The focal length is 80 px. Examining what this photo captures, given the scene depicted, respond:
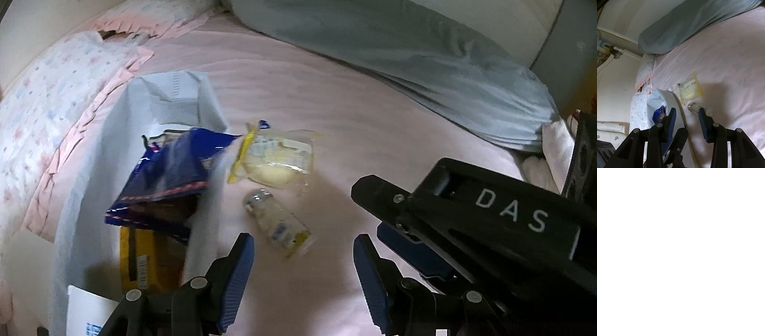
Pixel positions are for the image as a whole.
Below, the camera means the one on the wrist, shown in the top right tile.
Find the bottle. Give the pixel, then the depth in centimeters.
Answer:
(694, 109), 22.8 centimeters

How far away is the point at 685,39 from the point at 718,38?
25.5 cm

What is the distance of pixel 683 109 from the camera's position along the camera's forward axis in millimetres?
292

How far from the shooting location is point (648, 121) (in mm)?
278

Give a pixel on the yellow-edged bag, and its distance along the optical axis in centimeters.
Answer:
[689, 90], 25.2 centimeters

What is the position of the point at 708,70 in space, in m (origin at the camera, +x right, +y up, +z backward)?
(0.095, 0.047, -0.265)

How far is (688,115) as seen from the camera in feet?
0.86

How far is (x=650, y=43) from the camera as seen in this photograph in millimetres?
580

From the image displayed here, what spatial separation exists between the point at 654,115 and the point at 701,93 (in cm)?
15.8

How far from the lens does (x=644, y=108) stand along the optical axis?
0.49m

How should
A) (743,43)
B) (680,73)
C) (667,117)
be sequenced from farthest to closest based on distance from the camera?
(680,73) → (743,43) → (667,117)

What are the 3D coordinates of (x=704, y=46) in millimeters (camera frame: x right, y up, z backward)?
(103, 174, -326)

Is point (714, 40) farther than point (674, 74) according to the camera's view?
No

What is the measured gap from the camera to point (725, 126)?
0.525 feet

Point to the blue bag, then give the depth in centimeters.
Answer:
(659, 114), 19.3 centimeters

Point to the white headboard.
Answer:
[610,84]

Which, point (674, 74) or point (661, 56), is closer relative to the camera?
point (674, 74)

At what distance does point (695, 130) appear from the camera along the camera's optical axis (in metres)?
0.22

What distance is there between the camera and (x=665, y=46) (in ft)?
1.84

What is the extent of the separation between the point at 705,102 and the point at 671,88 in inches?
7.98

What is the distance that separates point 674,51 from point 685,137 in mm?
554
